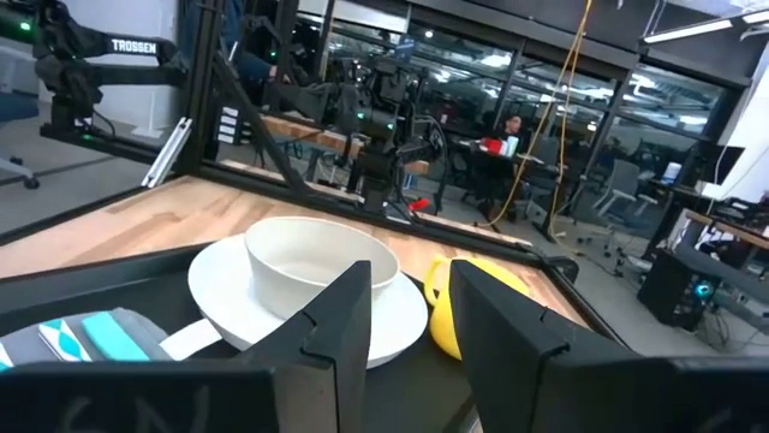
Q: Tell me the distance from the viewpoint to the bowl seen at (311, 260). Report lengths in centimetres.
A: 49.7 cm
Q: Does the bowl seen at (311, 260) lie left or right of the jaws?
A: Left
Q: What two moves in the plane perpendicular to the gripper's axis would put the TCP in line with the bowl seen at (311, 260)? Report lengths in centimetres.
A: 10.0 cm to the left; 17.3 cm down
